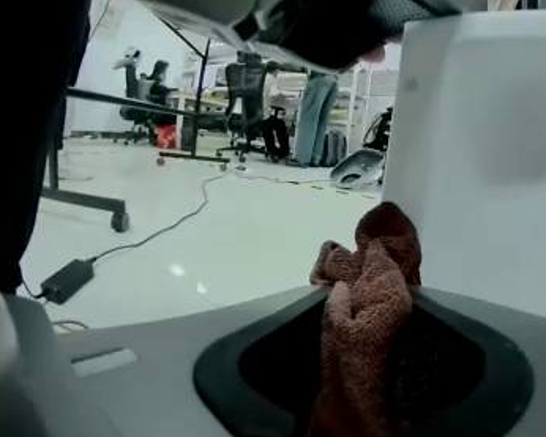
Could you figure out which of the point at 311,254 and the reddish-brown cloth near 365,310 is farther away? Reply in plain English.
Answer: For the point at 311,254 versus the reddish-brown cloth near 365,310, the deeper object is the point at 311,254.
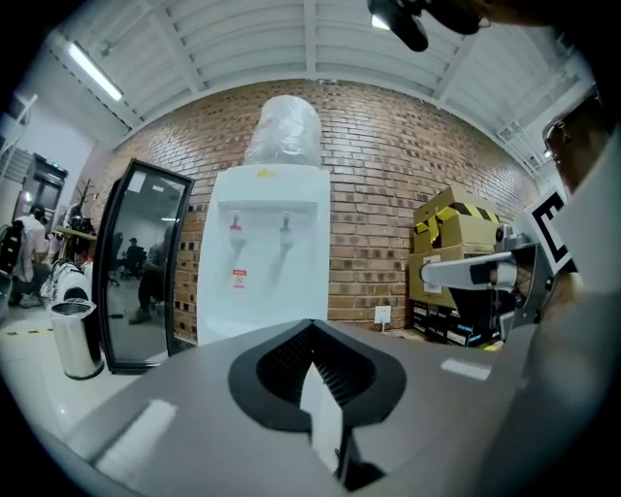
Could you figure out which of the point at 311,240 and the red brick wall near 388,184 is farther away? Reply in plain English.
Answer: For the point at 311,240 versus the red brick wall near 388,184, the deeper object is the red brick wall near 388,184.
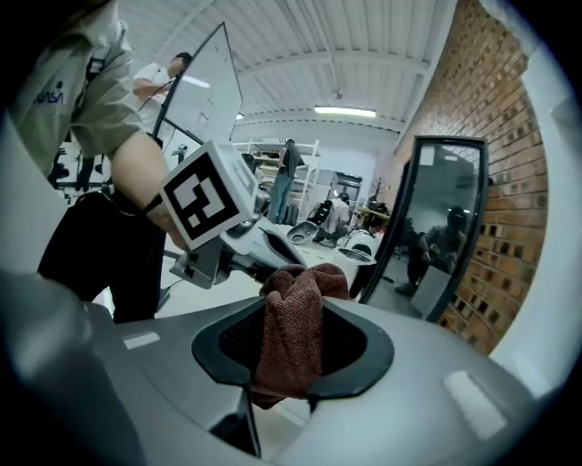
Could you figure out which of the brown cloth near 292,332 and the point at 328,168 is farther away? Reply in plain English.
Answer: For the brown cloth near 292,332 versus the point at 328,168, the deeper object is the point at 328,168.
